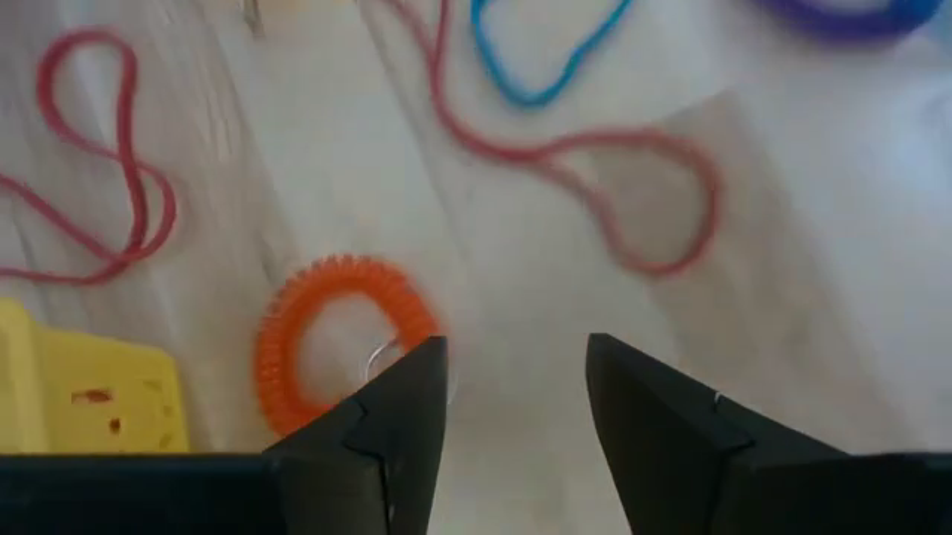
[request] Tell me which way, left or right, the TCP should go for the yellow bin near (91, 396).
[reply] Left, judging by the image.
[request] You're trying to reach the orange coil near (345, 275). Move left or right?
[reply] Left, judging by the image.
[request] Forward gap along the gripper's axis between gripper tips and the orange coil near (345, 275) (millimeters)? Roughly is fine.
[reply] About 30 millimetres along the axis.
